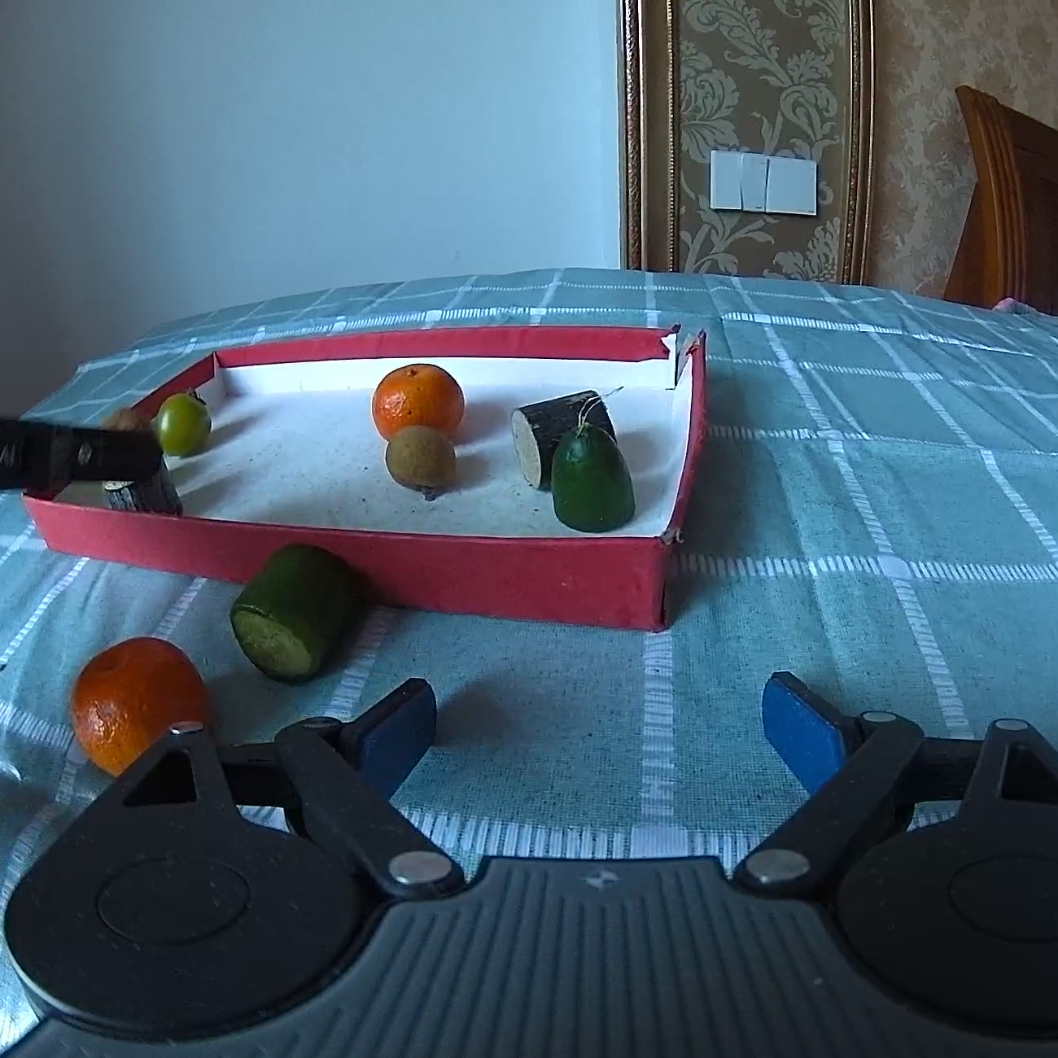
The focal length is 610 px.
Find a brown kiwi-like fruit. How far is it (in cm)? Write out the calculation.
Position in the image: (418, 456)
Endpoints: (407, 486), (439, 430)
Size in pixels = sqrt((439 - 407)^2 + (486 - 430)^2) = 64 px
Real size ≈ 2.6 cm
Distance = focal length * real size / size in pixels = 610 * 2.6 / 64 = 24.8 cm
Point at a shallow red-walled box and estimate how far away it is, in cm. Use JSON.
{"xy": [296, 449], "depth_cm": 28.1}
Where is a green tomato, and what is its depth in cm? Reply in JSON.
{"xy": [183, 424], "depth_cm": 27.2}
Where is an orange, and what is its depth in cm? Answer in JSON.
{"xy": [418, 395], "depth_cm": 25.8}
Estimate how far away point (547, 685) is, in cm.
16.6
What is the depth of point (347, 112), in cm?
64.0
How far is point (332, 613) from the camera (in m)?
0.17
